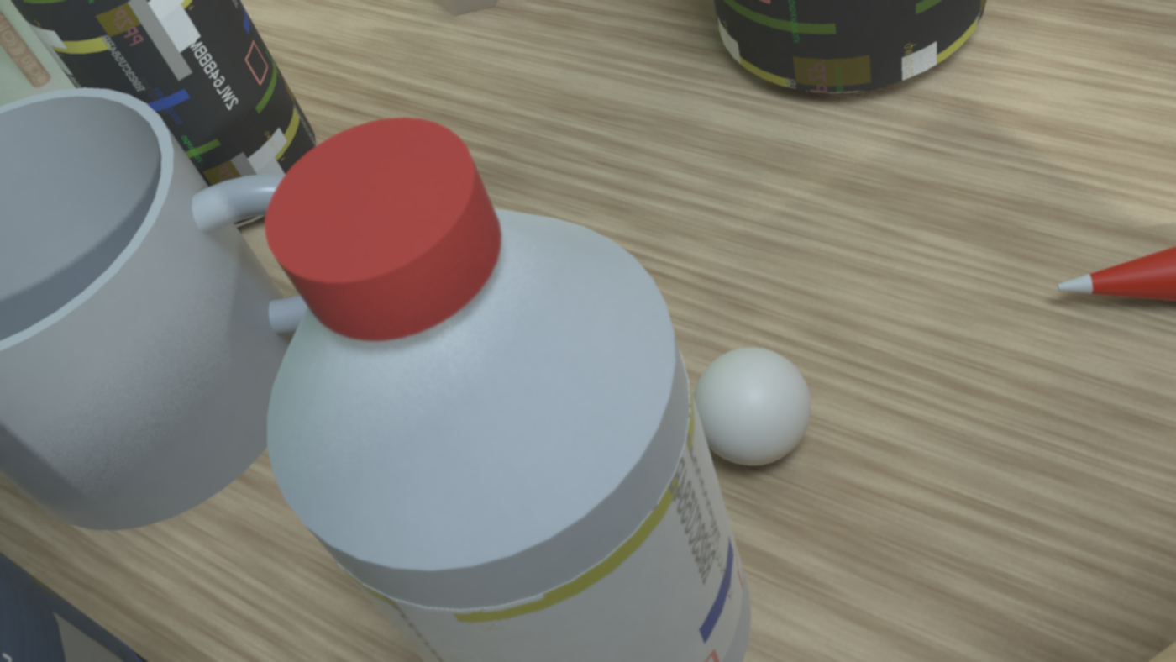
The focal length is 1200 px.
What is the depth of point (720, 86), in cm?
36.8
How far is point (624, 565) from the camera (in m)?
0.193
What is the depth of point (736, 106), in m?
0.362
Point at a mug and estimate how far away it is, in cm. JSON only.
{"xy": [143, 337], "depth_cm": 27.8}
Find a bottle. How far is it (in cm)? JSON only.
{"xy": [492, 417], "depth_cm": 17.1}
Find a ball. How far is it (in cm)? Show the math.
Pixel: (753, 406)
Opposite edges: (738, 348), (771, 462)
Span in pixels = sqrt((771 - 738)^2 + (462 - 348)^2) = 119 px
Real span ≈ 2.7 cm
Depth = focal length * real span / span in pixels = 1200 * 2.7 / 119 = 27.2 cm
